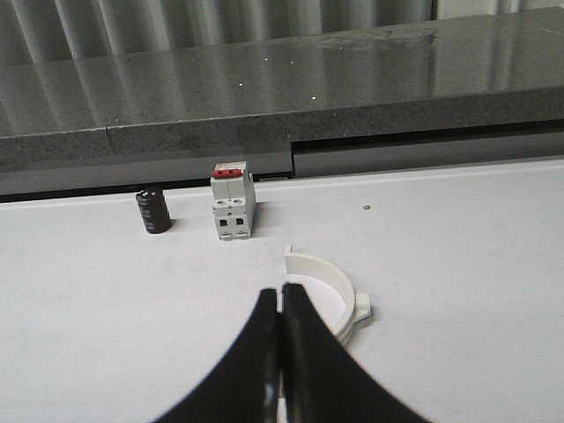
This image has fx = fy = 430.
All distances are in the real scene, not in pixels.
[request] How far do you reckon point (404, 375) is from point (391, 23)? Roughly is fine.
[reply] I get 96 cm.
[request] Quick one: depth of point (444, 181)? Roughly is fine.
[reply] Looks like 53 cm.
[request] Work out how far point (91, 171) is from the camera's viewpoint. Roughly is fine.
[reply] Maybe 60 cm.
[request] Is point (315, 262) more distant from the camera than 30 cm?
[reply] Yes.
